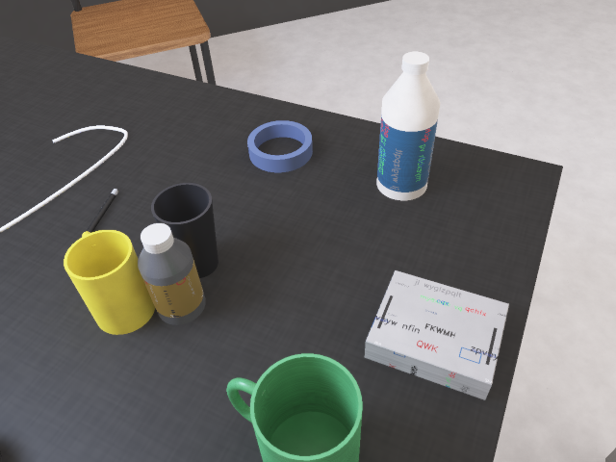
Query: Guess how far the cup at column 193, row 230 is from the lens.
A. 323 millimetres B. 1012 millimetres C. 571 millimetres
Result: C. 571 millimetres
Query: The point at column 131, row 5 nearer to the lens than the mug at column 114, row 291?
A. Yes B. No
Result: B. No
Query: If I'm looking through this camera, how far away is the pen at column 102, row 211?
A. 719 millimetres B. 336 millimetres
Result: A. 719 millimetres
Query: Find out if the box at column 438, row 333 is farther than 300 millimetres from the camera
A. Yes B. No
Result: A. Yes
